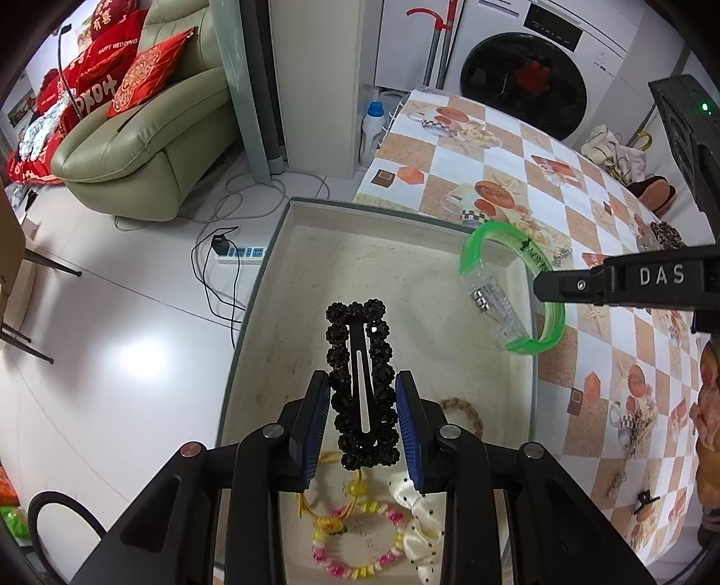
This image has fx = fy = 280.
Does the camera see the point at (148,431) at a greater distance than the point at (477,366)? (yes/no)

Yes

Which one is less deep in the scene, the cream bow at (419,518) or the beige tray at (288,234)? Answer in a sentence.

The closer one is the cream bow.

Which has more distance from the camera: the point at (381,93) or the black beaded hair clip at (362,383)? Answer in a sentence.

My answer is the point at (381,93).

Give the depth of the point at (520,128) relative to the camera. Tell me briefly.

Around 13.8 inches.

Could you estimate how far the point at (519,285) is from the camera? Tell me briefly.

Estimated at 8.5 inches.

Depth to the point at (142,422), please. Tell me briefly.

About 24.9 inches from the camera.

